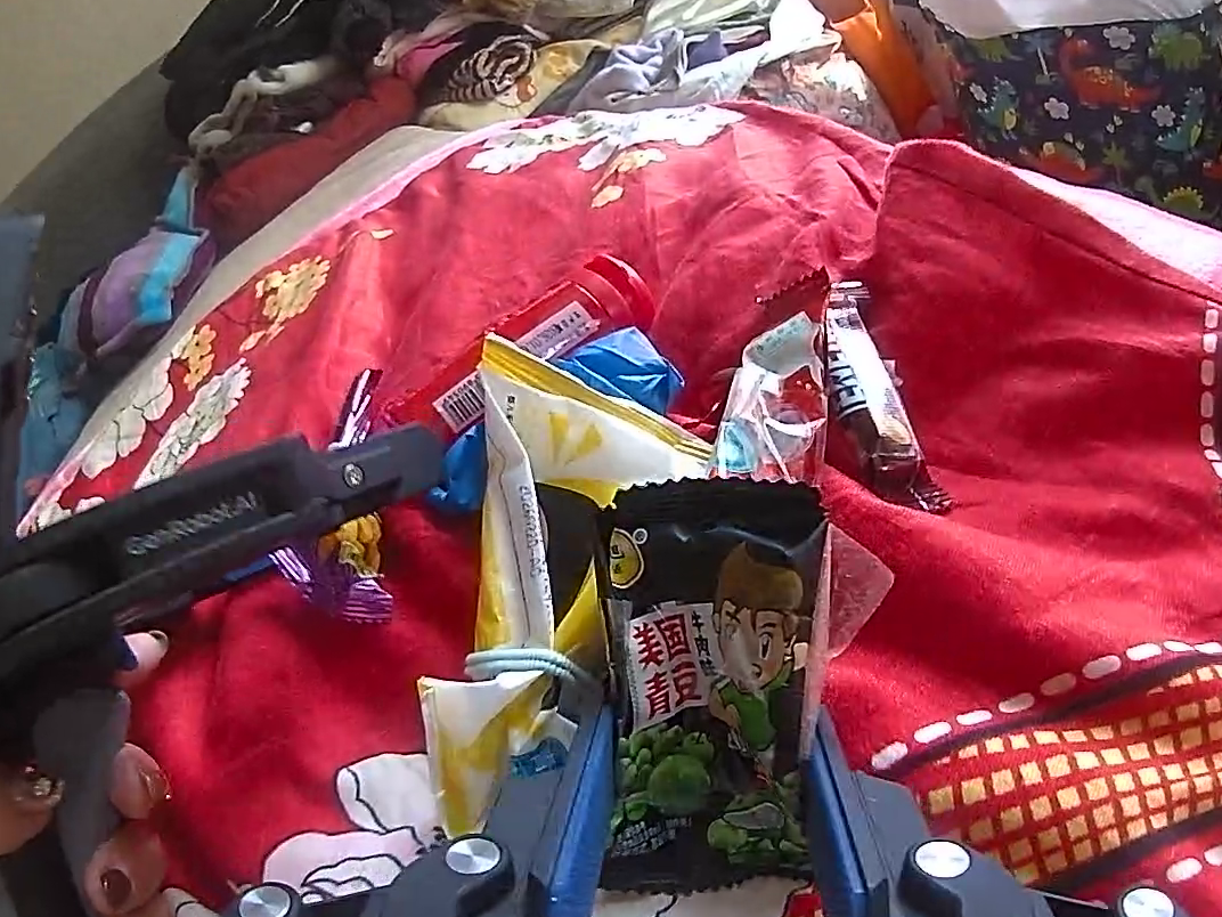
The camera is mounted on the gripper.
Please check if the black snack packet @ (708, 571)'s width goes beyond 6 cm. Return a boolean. False
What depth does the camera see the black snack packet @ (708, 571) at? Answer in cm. Around 11.2 cm.
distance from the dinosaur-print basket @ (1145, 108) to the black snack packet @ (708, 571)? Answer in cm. Around 100.8 cm.
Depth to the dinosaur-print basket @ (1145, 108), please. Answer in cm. Around 66.3 cm.
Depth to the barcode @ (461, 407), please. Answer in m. Around 0.196 m.
